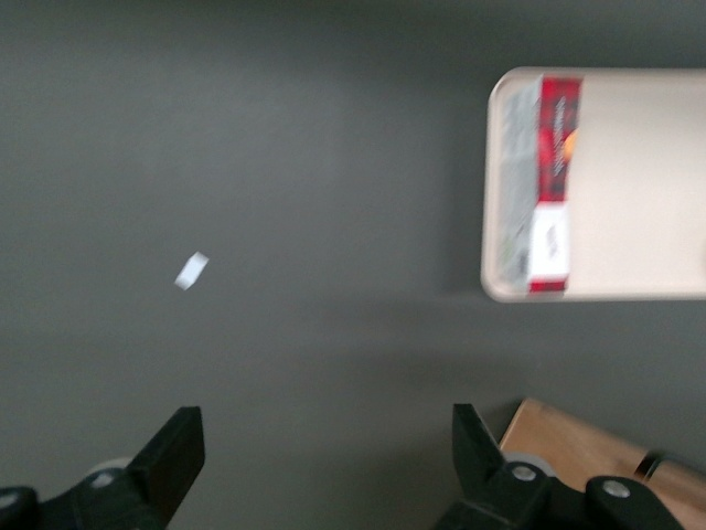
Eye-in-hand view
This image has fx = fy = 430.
Input: How far does the camera sit from the tray at (646, 177)? Measure in centimeters. Don't use digits.
Output: fifty-two centimetres
Input: Judge whether the spot at pixel (136, 284) lies more than 40 centimetres away from the camera. (Y/N)
Output: Y
Input: Work out how far the tray at (646, 177) is from the spot at pixel (299, 324). Measure in centimeters. Don't use digits.
Output: forty-six centimetres
Input: Between the spot at pixel (299, 324) and the spot at pixel (179, 468), what's closest to the camera?
Output: the spot at pixel (179, 468)
Input: distance camera the spot at pixel (431, 233)
Measure in centimeters. Don't use digits.
Output: fifty-two centimetres
Input: From the camera's viewpoint, is the spot at pixel (595, 510) closer in than the spot at pixel (117, 161)? (Y/N)
Output: Y
